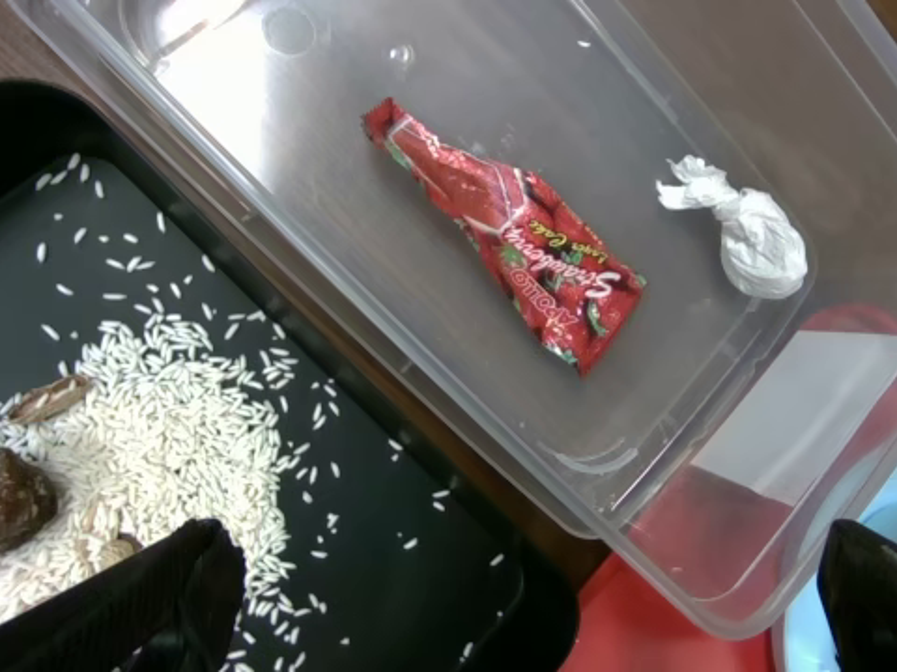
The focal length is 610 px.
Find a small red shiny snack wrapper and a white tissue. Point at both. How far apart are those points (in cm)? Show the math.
Small red shiny snack wrapper: at (574, 288), depth ≈ 26.0 cm
White tissue: at (765, 264), depth ≈ 26.9 cm
Gap across the image ≈ 8.6 cm
Depth gap = 26.9 - 26.0 = 0.9 cm
Straight-line distance = sqrt(gap across the image^2 + depth gap^2) = sqrt(8.6^2 + 0.9^2) = 8.6 cm
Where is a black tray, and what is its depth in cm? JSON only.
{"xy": [425, 600], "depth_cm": 24.8}
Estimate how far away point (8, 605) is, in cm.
20.3
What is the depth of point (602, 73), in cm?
28.0
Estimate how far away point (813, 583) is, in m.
0.299
